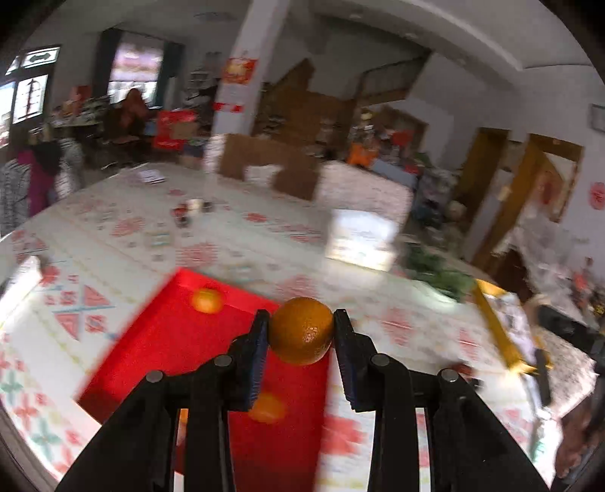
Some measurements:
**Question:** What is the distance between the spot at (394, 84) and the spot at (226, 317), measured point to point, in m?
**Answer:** 5.140

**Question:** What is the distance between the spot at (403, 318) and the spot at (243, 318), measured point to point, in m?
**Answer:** 0.284

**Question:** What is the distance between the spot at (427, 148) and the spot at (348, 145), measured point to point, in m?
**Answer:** 2.635

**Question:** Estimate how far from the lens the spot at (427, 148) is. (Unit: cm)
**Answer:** 392.7

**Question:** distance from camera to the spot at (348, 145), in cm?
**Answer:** 252.5

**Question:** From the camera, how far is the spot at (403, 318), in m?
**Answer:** 0.393

